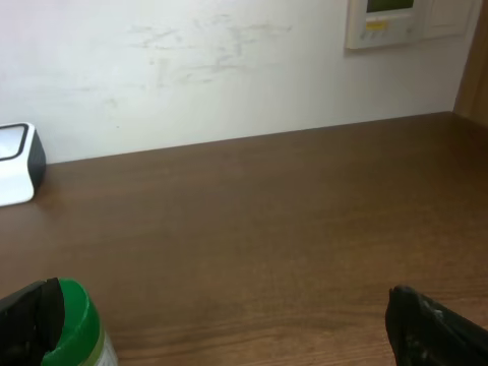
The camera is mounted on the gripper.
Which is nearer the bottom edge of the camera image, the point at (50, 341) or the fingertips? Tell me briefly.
The point at (50, 341) is nearer the bottom of the camera image than the fingertips.
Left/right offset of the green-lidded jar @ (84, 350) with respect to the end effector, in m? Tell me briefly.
Should be 0.075m to the left.
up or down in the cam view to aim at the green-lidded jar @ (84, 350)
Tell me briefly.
Down.
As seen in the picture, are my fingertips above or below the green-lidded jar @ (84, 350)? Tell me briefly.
In the picture, the fingertips are above the green-lidded jar @ (84, 350).
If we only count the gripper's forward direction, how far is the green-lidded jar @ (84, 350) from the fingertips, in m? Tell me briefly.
Approximately 0.057m.
